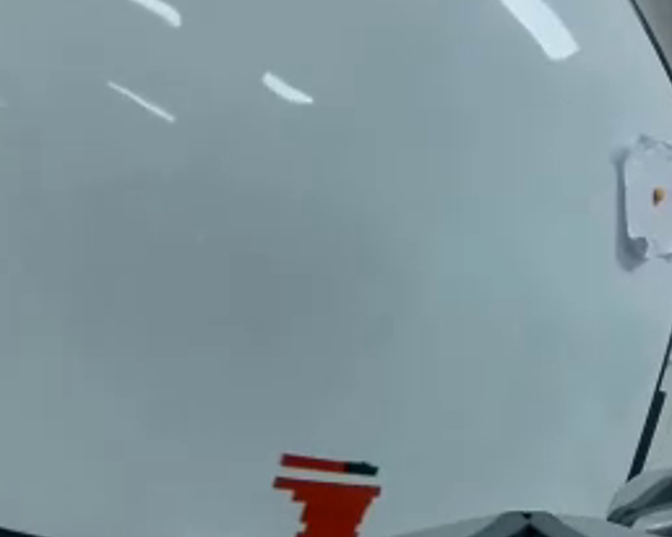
lens-to-surface at (212, 501) distance: 30 cm
lens-to-surface at (449, 342) distance: 38 cm
lens-to-surface at (394, 400) distance: 36 cm
